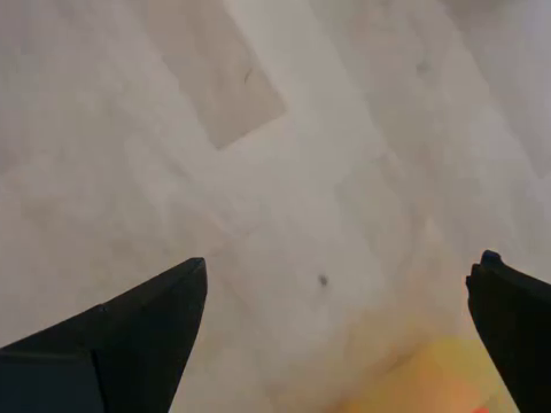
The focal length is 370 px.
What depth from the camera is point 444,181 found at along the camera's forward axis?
0.783 ft

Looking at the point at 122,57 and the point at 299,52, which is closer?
the point at 122,57

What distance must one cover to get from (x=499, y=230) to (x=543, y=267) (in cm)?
4.7

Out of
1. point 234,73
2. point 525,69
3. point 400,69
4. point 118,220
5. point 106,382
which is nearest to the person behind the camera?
point 106,382

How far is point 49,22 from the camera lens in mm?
188

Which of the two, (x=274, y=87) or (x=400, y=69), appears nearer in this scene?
(x=274, y=87)

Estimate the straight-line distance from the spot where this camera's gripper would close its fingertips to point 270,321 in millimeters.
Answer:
104

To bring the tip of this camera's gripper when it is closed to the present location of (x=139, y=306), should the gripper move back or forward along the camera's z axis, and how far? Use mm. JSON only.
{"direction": "back", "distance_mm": 33}

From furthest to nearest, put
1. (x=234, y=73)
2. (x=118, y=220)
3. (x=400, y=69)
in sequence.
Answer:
(x=400, y=69), (x=234, y=73), (x=118, y=220)

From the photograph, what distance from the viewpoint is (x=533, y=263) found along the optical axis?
0.827ft

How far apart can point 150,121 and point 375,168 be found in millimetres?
131

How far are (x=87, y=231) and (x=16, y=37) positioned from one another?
97 mm

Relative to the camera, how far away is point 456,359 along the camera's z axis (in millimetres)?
223

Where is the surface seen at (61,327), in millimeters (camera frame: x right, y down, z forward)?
(-38, 21, 68)

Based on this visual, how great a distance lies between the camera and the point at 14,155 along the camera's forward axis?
17.9cm

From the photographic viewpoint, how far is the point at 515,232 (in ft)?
0.821

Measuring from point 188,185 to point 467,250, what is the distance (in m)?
0.181

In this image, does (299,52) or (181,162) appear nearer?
(181,162)

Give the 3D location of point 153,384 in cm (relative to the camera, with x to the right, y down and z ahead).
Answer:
(-2.5, 3.7, 7.9)

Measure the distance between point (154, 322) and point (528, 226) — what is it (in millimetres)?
271

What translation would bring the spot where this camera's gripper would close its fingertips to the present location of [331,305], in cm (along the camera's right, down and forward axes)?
(1.4, 3.7, 10.3)

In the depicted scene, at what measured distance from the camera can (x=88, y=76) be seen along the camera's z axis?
0.623 feet

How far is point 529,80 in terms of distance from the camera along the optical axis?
0.877 ft

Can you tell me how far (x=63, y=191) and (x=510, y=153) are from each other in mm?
279

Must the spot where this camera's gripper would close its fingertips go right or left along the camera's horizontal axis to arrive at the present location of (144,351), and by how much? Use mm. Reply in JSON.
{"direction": "left", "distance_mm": 43}

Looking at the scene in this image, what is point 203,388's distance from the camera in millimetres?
189

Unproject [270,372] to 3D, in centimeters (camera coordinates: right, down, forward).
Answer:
(-0.2, 8.8, 19.8)
